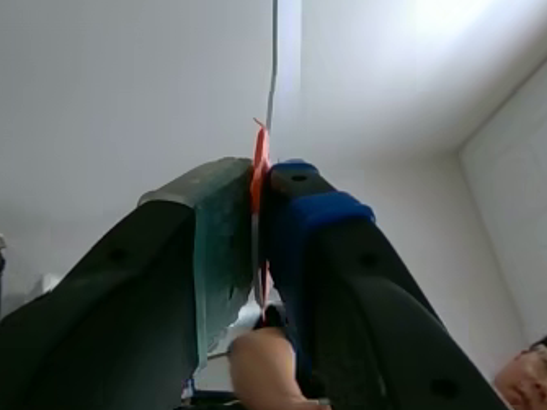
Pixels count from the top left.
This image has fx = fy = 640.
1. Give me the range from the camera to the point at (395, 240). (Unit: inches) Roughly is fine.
104 inches.
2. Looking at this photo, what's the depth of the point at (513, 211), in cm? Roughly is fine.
242 centimetres.
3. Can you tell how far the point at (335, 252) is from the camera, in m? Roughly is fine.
0.09 metres.
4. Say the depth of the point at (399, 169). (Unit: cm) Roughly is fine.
272 centimetres.
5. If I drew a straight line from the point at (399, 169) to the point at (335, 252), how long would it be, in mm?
2681 millimetres.
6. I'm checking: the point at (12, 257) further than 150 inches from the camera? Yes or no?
No.
